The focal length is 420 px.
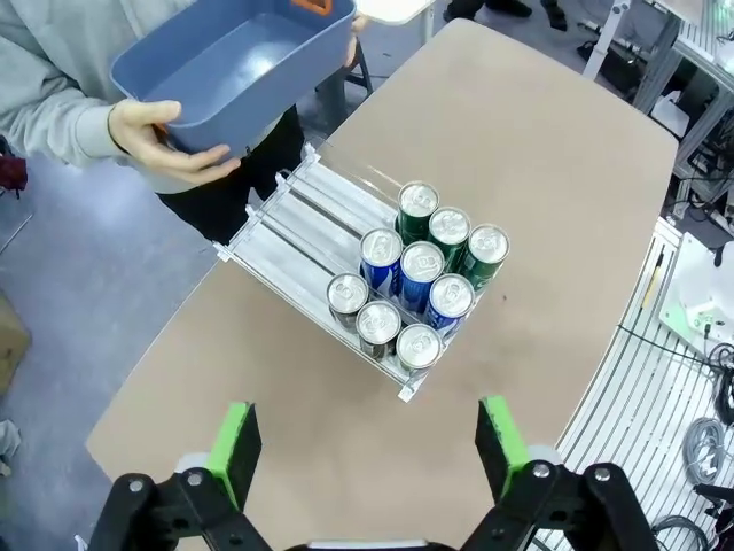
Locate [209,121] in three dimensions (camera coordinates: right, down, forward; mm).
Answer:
(-154, -153, 361)

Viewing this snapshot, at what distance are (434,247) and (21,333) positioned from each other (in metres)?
2.008

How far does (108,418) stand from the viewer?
568mm

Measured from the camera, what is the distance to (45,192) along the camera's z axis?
1.846 meters

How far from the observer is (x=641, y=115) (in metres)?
0.727

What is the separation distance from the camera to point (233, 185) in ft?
2.742

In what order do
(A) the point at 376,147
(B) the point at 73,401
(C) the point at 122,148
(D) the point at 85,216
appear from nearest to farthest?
(C) the point at 122,148 < (A) the point at 376,147 < (B) the point at 73,401 < (D) the point at 85,216

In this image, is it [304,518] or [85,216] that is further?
[85,216]

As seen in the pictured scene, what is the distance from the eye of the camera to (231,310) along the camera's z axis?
2.042 ft

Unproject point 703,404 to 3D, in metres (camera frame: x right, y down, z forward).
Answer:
(0.714, 0.267, 0.642)

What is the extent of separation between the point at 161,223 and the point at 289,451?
4.994ft

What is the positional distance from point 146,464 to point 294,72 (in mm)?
603

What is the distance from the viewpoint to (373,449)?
547mm

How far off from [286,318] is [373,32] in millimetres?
2079

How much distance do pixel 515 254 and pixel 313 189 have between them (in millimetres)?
347

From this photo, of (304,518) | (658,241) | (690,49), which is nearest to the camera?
(304,518)

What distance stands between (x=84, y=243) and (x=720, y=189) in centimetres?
314.6

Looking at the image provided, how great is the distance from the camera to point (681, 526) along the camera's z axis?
0.545 metres

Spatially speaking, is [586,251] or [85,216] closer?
[586,251]

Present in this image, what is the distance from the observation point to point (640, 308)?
73.0cm

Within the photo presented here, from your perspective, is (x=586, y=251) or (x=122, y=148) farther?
(x=586, y=251)

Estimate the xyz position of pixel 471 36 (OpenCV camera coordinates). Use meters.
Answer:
(0.236, -0.555, 0.812)

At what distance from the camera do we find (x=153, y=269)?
5.407 feet
